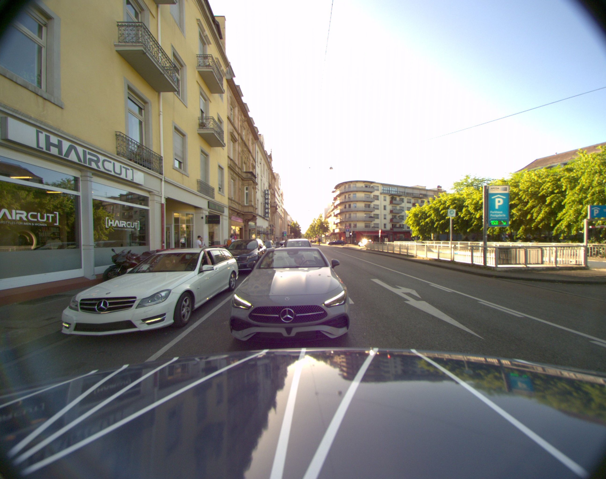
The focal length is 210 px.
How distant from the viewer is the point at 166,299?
144 inches

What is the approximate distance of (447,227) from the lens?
1143 inches

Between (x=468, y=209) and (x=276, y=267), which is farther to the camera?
(x=468, y=209)

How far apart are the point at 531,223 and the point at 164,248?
27.8m

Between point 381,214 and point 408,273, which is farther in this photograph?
point 381,214

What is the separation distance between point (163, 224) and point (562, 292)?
15603mm

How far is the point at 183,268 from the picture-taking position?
639cm

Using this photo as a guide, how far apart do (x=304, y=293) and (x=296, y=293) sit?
13cm

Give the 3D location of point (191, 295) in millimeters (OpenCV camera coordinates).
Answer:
(-2273, 1076, 4290)

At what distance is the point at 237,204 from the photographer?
21705 millimetres

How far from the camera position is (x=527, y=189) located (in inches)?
803

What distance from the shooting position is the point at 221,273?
231 inches

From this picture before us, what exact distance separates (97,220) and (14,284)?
122 feet

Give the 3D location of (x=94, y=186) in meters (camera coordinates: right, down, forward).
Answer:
(-7.00, -1.85, 7.10)

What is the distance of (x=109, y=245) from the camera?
11156 millimetres

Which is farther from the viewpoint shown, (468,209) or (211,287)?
(468,209)

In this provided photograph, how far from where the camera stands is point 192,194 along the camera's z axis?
12.8 metres

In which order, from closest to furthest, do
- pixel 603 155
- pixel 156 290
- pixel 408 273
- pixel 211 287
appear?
pixel 156 290, pixel 211 287, pixel 408 273, pixel 603 155

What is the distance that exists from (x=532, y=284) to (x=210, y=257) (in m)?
11.1

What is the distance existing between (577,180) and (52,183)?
29.3 m

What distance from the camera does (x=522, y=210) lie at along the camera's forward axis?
62.7ft

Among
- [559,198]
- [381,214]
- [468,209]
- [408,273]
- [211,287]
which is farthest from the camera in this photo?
[381,214]

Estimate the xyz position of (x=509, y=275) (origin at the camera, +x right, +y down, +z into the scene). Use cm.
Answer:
(872, 142, 902)
